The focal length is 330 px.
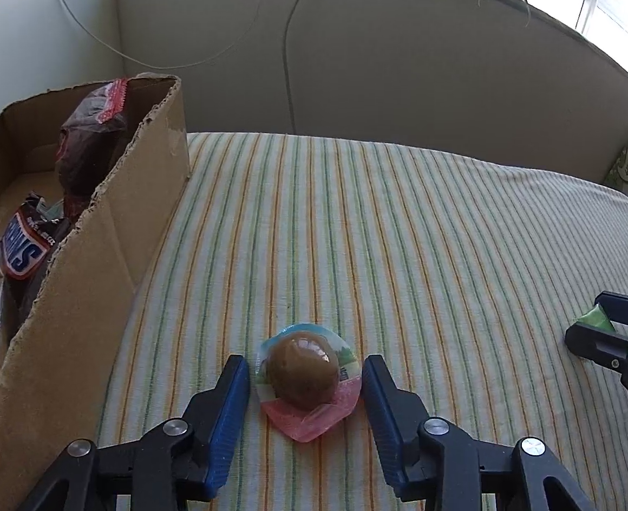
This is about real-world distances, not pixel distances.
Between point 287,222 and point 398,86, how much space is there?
466 millimetres

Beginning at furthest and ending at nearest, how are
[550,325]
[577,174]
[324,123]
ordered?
[577,174], [324,123], [550,325]

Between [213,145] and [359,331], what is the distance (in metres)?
0.160

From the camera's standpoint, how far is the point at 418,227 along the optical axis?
0.182m

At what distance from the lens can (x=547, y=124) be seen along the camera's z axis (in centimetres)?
55.6

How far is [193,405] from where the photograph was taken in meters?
0.084

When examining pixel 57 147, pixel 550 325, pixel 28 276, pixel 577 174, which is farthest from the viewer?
pixel 577 174

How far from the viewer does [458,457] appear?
0.061 metres

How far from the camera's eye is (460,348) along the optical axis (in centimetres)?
13.5

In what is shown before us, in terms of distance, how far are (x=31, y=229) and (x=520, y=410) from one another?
0.702 ft

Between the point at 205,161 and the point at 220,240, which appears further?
the point at 205,161

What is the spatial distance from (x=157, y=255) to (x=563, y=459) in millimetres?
218

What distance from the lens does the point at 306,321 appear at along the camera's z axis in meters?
0.136

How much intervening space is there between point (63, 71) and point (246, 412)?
18.24 inches

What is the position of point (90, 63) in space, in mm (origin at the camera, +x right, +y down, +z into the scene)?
(-325, -292, 348)

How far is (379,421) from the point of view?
8.4cm

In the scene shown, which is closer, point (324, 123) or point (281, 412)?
point (281, 412)

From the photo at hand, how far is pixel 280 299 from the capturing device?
0.141m

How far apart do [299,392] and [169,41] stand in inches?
22.25

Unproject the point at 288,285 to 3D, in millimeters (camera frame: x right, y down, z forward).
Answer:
(-11, 13, 146)

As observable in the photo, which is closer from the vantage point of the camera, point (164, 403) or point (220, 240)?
point (164, 403)

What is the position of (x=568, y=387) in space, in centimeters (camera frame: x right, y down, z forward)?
(13.1, 6.4, 12.4)

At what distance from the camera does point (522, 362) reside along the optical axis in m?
0.132
